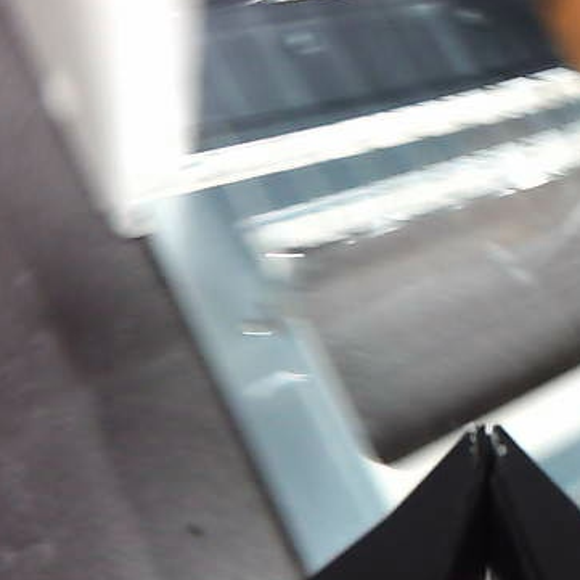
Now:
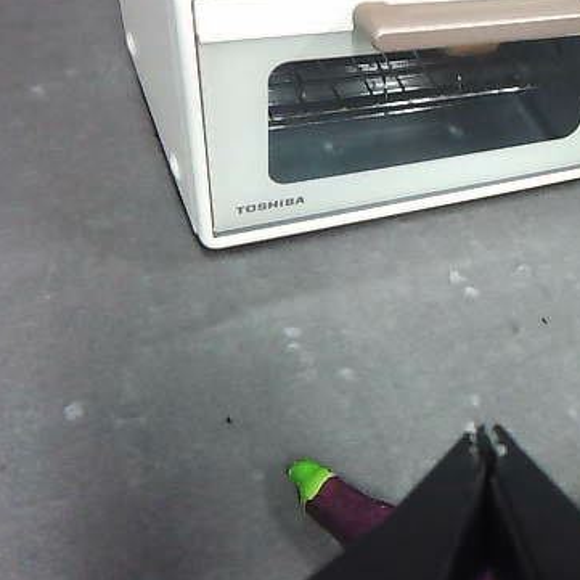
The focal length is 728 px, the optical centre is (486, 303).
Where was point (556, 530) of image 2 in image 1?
on the gripper
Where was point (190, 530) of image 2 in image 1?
out of view
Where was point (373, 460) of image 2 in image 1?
hidden
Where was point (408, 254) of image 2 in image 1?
[425, 217]
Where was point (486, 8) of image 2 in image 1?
out of view
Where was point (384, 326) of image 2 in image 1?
[404, 341]
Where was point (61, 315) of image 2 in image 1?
out of view
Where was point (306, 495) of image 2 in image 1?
out of view
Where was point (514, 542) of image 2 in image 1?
on the gripper
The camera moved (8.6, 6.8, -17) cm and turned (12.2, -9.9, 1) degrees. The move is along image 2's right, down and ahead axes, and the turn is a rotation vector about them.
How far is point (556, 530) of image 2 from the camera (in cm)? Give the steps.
In image 1: it moves with the camera, so can't triangulate
Depth by eye: about 9.1 cm
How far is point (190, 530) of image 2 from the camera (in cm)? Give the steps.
In image 1: out of view, so can't triangulate
Depth by eye: about 37.6 cm
